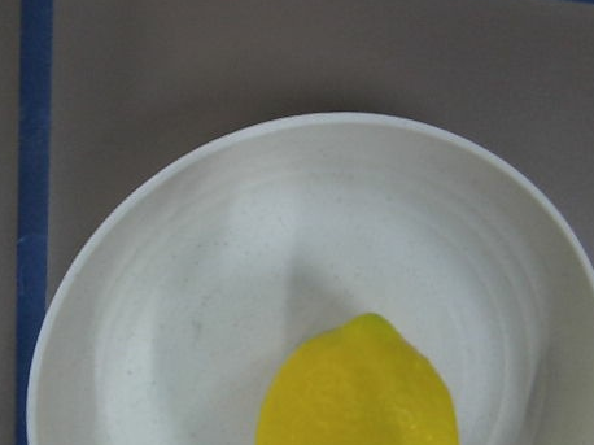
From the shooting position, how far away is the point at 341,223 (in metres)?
0.213

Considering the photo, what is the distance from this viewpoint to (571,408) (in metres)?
0.223

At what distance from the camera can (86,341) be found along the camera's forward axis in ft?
0.640

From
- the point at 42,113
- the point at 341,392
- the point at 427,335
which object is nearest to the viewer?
the point at 341,392

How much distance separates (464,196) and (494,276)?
34mm

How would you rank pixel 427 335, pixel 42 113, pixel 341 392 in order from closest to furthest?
pixel 341 392
pixel 42 113
pixel 427 335

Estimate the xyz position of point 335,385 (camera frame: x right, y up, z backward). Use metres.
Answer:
(0.011, -0.047, -0.173)

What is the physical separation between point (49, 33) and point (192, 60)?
1.80 inches

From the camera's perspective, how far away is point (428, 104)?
0.216 m

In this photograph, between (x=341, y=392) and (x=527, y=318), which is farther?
(x=527, y=318)

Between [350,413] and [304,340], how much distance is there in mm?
52

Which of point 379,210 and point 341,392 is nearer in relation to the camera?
point 341,392

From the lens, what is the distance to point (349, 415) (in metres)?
0.168

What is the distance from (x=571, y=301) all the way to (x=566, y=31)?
9.5 centimetres

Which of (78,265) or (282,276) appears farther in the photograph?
(282,276)

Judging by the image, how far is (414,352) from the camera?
0.184 m

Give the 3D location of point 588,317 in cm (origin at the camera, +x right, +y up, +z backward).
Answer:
(10.1, -3.3, -21.5)

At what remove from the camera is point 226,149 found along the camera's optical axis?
0.599 feet

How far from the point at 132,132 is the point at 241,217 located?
4.6cm

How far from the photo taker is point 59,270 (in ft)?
0.667

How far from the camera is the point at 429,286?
222mm

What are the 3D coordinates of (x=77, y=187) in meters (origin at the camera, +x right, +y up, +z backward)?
(-0.074, 0.012, -0.200)

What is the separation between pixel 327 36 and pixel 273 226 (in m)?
0.066
